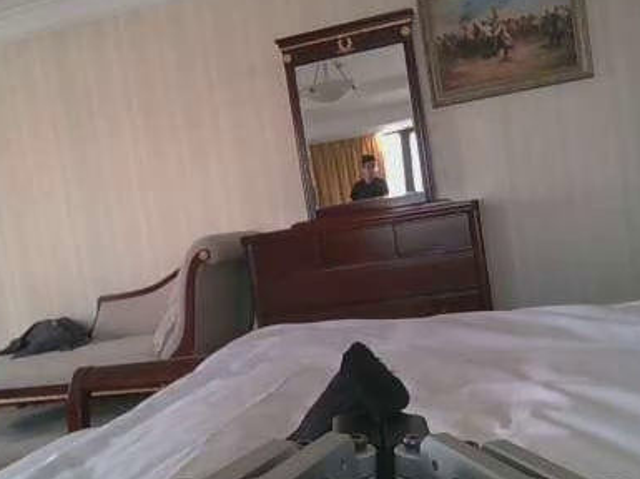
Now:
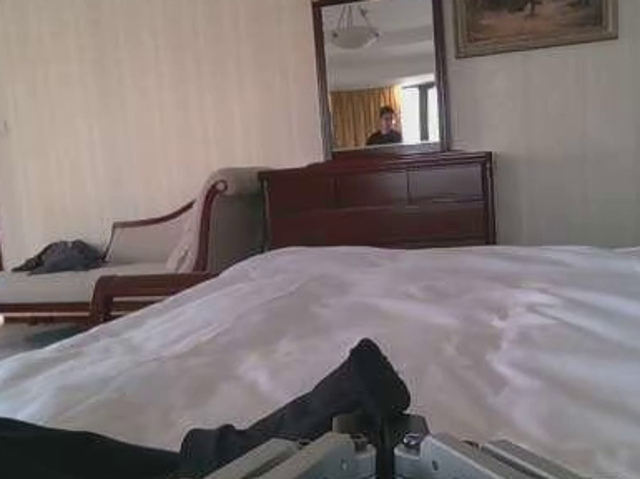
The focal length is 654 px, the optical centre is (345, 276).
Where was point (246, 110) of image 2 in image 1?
[227, 174]
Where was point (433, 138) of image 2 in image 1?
[417, 188]
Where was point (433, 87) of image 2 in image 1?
[413, 133]
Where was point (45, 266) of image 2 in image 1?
[31, 347]
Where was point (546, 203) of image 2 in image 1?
[537, 246]
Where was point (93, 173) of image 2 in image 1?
[76, 248]
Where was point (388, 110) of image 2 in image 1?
[370, 158]
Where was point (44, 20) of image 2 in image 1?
[18, 99]
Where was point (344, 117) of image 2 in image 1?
[327, 169]
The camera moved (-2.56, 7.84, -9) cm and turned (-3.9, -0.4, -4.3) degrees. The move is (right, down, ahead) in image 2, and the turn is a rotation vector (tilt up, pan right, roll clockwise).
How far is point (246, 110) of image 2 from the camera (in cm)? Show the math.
Match in image 1: (227, 174)
Lens distortion: small
Without the rotation = (227, 174) rotated by (3.9, 0.4, 4.3) degrees = (240, 119)
Shift in y = 119 - 110 = 9 px, too small to triangulate
Depth: about 377.8 cm
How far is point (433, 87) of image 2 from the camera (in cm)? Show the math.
Match in image 1: (413, 133)
Lens distortion: small
Without the rotation = (413, 133) rotated by (3.9, 0.4, 4.3) degrees = (431, 91)
Shift in y = 91 - 87 = 4 px, too small to triangulate
Depth: about 344.7 cm
